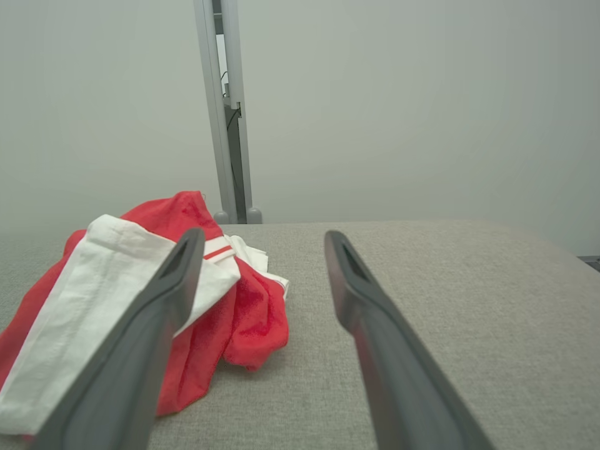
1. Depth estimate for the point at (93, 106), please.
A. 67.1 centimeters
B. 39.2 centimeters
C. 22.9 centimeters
A. 67.1 centimeters
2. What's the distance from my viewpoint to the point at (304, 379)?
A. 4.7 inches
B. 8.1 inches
B. 8.1 inches
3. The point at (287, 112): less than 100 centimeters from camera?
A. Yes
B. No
A. Yes
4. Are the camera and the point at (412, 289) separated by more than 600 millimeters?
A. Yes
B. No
B. No
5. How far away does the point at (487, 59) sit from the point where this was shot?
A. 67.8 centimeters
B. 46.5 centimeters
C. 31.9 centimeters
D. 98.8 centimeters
A. 67.8 centimeters
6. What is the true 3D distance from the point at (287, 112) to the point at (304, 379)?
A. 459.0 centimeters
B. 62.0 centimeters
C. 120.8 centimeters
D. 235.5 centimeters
B. 62.0 centimeters
